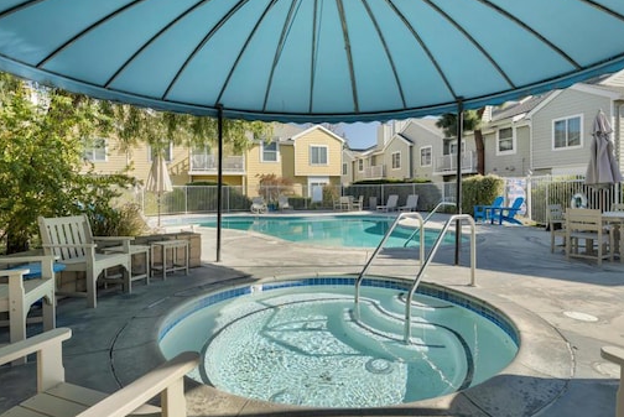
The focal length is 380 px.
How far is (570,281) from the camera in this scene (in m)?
5.25

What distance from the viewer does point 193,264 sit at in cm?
628

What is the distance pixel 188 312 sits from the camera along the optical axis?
4.40 metres

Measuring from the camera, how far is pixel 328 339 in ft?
13.7

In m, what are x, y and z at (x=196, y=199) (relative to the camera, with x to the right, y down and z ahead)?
(-6.48, -0.50, 21.02)

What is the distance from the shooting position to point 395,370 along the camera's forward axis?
351 cm

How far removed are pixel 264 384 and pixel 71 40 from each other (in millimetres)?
4070

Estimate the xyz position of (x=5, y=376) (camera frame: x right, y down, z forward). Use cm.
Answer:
(-211, 116, 264)

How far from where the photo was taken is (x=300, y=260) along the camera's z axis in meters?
6.81

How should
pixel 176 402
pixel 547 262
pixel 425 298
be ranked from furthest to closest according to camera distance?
pixel 547 262, pixel 425 298, pixel 176 402

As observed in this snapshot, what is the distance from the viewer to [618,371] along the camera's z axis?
2.68 meters

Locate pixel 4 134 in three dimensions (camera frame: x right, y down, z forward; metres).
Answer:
(-4.04, -0.98, 4.91)

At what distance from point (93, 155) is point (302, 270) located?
18.8m

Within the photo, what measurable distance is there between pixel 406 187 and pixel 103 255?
63.2 feet

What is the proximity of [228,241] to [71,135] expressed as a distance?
438 centimetres

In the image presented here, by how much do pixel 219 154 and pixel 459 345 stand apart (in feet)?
15.4

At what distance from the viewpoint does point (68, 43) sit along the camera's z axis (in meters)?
4.04

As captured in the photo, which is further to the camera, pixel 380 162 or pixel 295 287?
pixel 380 162

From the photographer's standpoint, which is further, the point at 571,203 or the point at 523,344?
the point at 571,203

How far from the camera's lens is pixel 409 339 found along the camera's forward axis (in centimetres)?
406

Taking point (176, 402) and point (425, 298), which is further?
point (425, 298)

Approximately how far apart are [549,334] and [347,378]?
1.80 m

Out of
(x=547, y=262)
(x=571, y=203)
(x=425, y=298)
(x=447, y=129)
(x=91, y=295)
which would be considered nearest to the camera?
(x=91, y=295)
